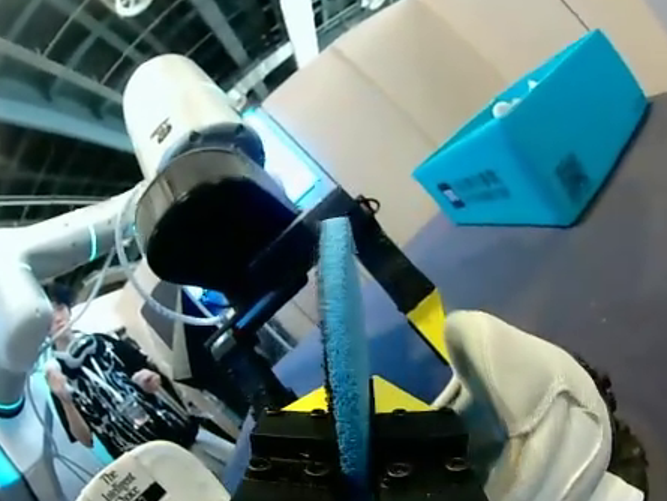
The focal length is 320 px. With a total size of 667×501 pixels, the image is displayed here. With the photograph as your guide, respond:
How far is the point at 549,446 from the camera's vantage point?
62 millimetres

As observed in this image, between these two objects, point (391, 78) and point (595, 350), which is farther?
point (391, 78)

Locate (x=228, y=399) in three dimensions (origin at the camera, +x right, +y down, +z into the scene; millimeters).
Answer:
(-846, 1155, 2190)

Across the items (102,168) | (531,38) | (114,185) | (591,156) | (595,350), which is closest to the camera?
(595,350)

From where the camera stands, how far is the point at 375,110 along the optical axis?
73.67 inches

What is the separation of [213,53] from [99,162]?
8.878 feet

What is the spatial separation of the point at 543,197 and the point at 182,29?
5215mm

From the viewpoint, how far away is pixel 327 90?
186.9cm

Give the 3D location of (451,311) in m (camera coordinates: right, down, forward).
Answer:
(0.142, 0.073, 0.356)

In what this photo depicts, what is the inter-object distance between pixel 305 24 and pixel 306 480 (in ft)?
17.953

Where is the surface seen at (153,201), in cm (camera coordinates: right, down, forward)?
(-8.0, -2.2, 12.3)

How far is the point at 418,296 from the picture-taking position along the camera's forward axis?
0.481ft

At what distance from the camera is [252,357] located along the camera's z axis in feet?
0.596

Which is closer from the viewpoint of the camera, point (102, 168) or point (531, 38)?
point (531, 38)

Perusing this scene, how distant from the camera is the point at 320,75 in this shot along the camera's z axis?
73.11 inches

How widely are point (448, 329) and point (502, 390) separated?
0.029 meters

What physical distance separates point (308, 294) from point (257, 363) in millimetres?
1932

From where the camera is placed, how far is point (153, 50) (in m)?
3.438

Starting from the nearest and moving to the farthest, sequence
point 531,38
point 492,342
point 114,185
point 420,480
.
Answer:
point 420,480 → point 492,342 → point 531,38 → point 114,185

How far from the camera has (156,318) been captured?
7.538 feet

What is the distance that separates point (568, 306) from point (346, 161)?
6.010 ft

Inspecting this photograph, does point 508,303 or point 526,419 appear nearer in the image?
point 526,419

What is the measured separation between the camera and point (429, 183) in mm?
562
